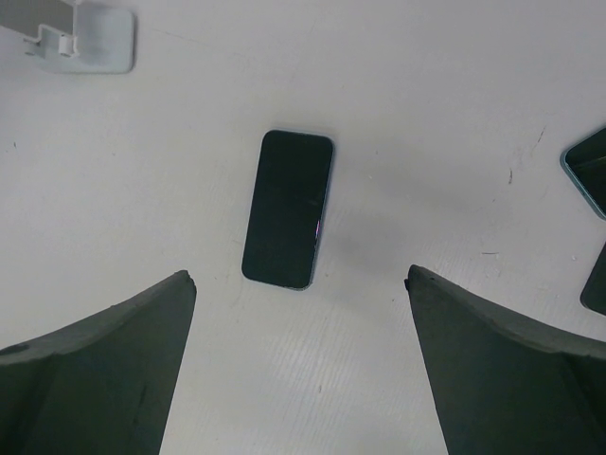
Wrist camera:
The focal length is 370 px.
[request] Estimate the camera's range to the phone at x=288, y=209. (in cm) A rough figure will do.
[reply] 35 cm
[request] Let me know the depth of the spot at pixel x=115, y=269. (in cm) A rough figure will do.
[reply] 40 cm
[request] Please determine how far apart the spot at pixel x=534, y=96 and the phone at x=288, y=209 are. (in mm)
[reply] 234 mm
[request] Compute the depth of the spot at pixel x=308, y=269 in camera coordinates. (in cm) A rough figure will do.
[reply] 35 cm
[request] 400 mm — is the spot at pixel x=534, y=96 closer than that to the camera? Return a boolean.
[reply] True
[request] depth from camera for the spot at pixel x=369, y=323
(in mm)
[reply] 341 mm
